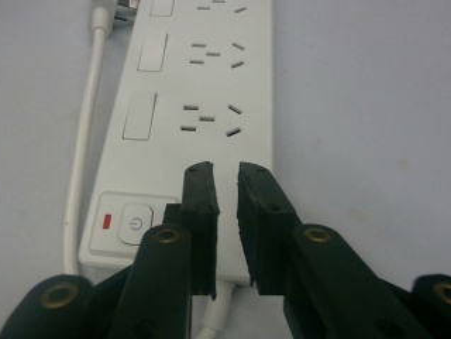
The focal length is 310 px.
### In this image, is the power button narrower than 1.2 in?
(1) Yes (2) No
1

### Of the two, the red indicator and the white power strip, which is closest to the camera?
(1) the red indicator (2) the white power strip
1

